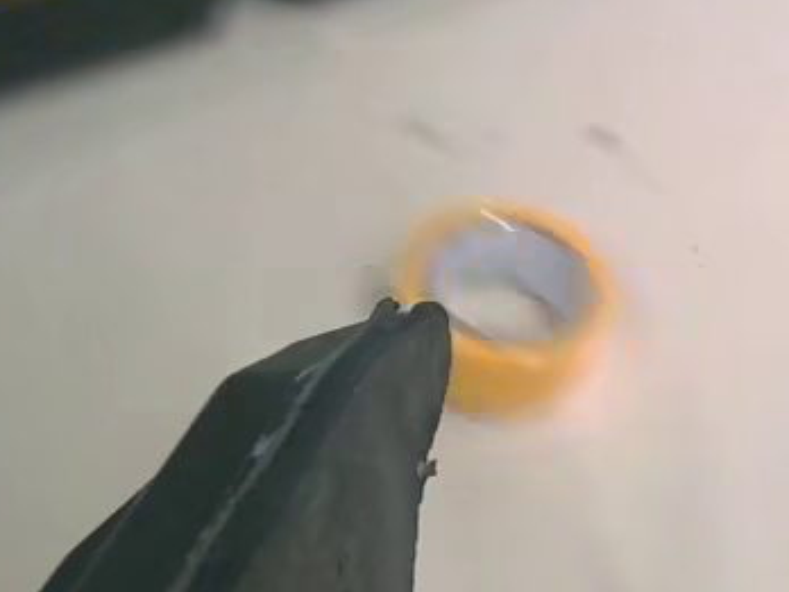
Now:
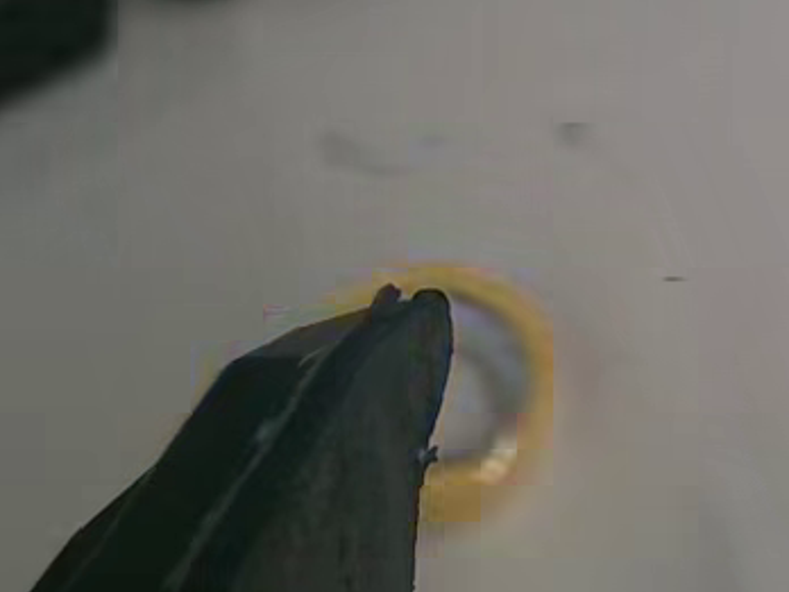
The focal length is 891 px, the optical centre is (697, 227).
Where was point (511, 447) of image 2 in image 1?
[562, 365]
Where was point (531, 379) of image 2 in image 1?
[578, 316]
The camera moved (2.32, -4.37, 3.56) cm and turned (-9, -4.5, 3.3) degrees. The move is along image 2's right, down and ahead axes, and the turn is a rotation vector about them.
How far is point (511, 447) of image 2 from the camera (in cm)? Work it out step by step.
Same point in image 1: (562, 365)
Lens distortion: small
Corrected for the turn = (562, 365) rotated by (9, 4.5, -3.3) degrees = (638, 229)
Parallax in y = 229 - 447 = -218 px
Pixels from centre = 229 - 227 = 2 px
Depth = (focal length · move down - pixels from centre · move ahead) / parallax = (891 · (-4.37) - 2 · 3.56) / (-218) = (-3893.67 - 7.12) / (-218) = -3900.79 / (-218) = 17.9 cm
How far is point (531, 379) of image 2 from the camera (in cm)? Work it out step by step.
Same point in image 1: (578, 316)
Lens distortion: small
Corrected for the turn = (578, 316) rotated by (9, 4.5, -3.3) degrees = (650, 180)
Parallax in y = 180 - 379 = -199 px
Pixels from centre = 180 - 227 = -47 px
Depth = (focal length · move down - pixels from centre · move ahead) / parallax = (891 · (-4.37) - (-47) · 3.56) / (-199) = (-3893.67 - (-167.32)) / (-199) = -3726.35 / (-199) = 18.7 cm
